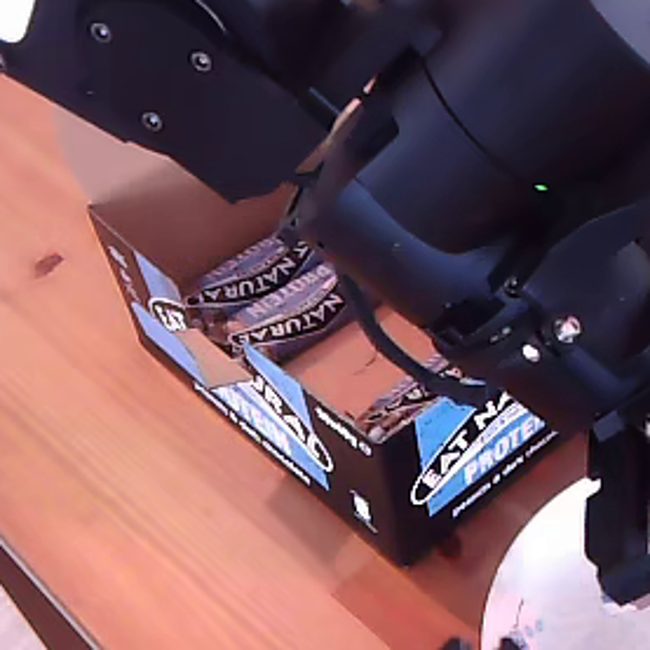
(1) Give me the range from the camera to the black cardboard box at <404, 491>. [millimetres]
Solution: about 432 mm
